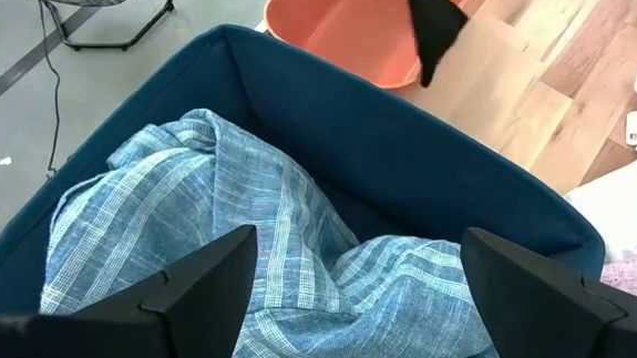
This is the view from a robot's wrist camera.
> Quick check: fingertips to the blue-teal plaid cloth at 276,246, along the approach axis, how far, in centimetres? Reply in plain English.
7.3 centimetres.
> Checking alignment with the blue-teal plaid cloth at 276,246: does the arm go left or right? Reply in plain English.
Easy: left.
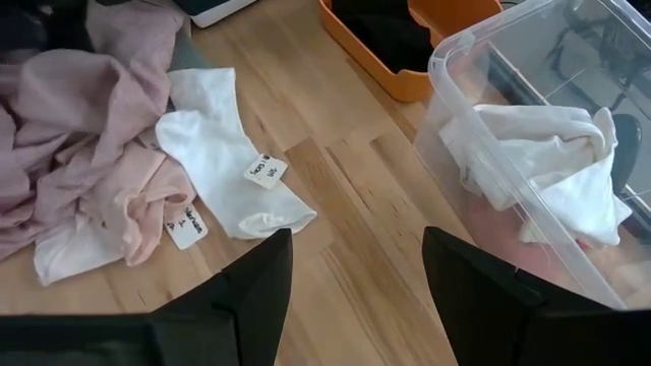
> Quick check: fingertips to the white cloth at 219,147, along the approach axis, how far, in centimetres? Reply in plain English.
25.9 centimetres.
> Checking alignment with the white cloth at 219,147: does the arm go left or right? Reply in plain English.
Easy: left.
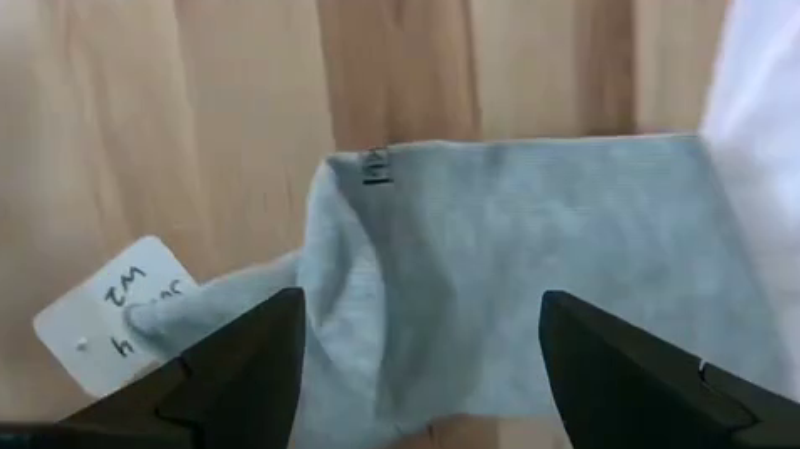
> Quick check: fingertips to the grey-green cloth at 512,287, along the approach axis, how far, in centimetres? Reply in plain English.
4.2 centimetres.
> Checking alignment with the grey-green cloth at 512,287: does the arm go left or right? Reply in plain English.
Easy: right.
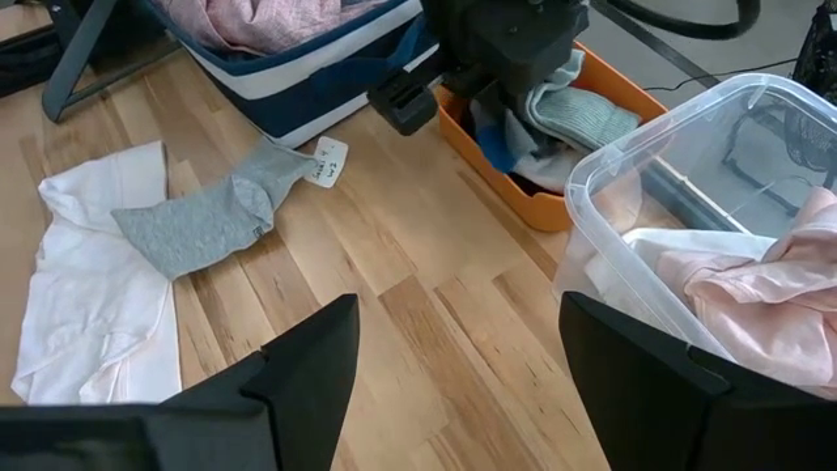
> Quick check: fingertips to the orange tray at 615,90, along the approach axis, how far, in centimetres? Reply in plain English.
31.3 centimetres.
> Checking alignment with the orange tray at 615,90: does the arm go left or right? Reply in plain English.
Easy: right.
